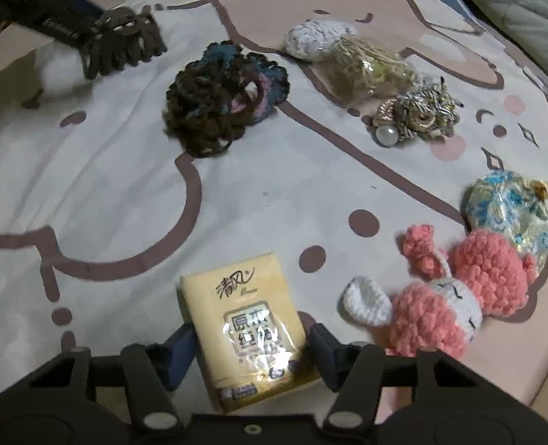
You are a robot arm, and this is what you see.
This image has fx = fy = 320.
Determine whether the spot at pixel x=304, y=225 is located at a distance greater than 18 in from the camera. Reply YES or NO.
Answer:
NO
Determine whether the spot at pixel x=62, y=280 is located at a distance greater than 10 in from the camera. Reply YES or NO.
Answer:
NO
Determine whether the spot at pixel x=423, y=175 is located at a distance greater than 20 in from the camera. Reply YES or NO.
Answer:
NO
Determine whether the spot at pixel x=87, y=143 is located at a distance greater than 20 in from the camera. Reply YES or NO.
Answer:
NO
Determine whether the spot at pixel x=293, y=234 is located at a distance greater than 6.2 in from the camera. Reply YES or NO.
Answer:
YES
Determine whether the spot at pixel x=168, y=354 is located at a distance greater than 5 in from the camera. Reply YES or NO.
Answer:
NO
